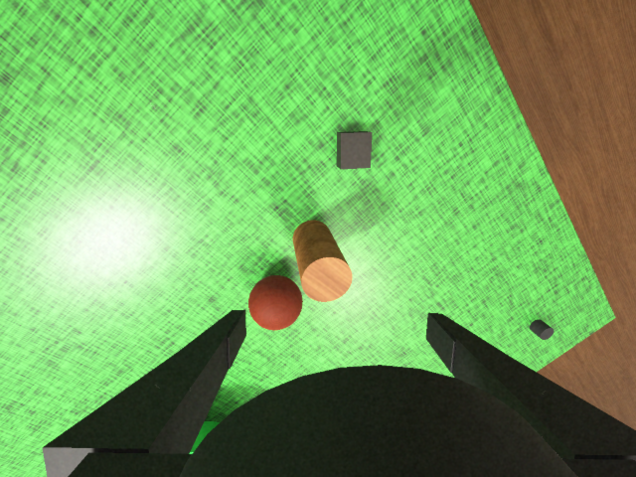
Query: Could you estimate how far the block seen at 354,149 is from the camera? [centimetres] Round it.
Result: Depth: 26 centimetres.
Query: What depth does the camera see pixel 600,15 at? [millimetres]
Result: 1090 millimetres.
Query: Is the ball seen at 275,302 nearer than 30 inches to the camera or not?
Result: yep
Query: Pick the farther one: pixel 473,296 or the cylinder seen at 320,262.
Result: Farther: pixel 473,296
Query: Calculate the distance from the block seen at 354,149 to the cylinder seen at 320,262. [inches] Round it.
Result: The distance is about 4 inches.
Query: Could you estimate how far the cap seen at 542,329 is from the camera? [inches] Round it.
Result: That's 16 inches.
